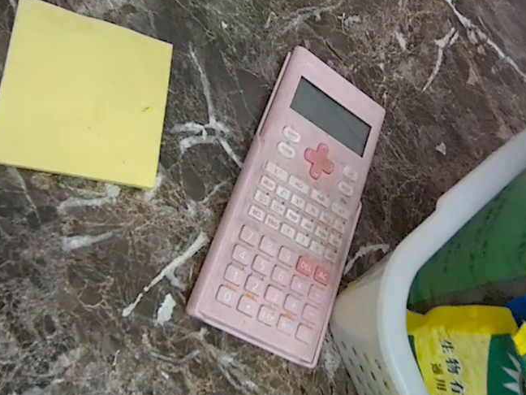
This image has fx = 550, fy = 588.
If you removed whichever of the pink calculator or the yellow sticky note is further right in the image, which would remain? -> the yellow sticky note
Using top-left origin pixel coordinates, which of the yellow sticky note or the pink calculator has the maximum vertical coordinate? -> the pink calculator
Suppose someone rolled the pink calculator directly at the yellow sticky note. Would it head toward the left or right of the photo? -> left
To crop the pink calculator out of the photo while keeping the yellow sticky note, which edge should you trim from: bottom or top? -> bottom
